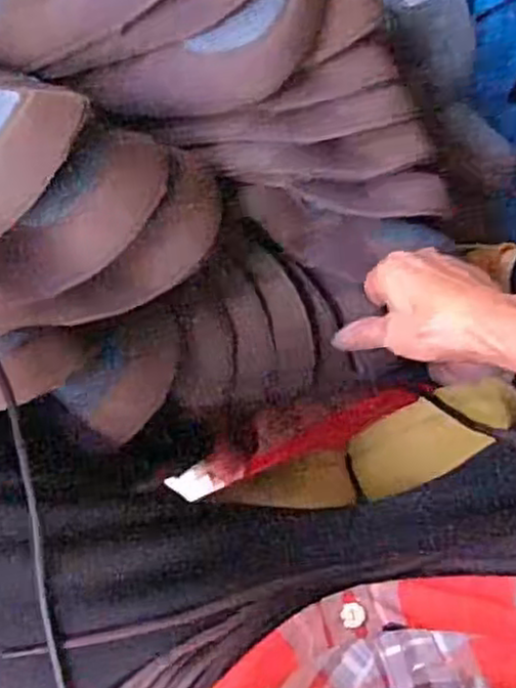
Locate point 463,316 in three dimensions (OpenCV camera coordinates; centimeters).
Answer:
(11.1, -1.4, 40.2)

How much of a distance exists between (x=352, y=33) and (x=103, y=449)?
304 millimetres

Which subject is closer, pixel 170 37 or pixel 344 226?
pixel 170 37

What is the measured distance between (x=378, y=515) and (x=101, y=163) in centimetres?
27.6

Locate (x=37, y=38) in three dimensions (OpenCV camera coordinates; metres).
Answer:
(-0.127, -0.176, 0.429)

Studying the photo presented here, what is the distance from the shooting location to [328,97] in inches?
18.73

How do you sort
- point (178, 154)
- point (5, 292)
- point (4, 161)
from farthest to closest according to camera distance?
1. point (178, 154)
2. point (5, 292)
3. point (4, 161)

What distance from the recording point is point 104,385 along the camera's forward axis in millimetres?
438

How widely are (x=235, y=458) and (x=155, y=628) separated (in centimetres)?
11.4

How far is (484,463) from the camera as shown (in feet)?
1.49

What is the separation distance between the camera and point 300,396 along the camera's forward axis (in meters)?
0.48

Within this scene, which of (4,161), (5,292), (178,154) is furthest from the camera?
(178,154)

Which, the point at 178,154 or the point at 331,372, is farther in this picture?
the point at 331,372

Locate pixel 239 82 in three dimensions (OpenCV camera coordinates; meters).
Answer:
(-0.012, -0.157, 0.449)

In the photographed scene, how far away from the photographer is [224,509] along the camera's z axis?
1.518ft

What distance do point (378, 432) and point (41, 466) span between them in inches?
9.59

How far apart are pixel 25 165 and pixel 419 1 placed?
41.2 cm

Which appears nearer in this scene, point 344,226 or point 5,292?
point 5,292

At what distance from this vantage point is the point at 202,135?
452mm

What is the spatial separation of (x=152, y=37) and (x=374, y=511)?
0.32m

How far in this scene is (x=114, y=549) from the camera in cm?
42.9

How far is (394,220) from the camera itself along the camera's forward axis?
1.627 feet

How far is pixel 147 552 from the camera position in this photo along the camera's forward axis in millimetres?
438
